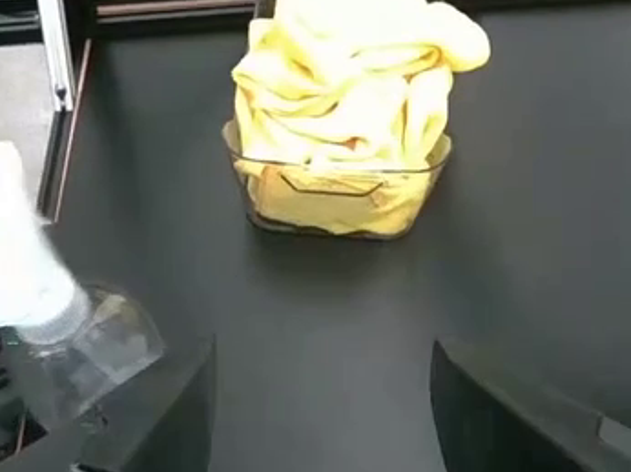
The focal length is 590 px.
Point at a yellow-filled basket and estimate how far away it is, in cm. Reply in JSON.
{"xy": [345, 181], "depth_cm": 42.3}
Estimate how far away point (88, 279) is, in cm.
49.9
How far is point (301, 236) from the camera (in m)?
0.512
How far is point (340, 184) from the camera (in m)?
0.427
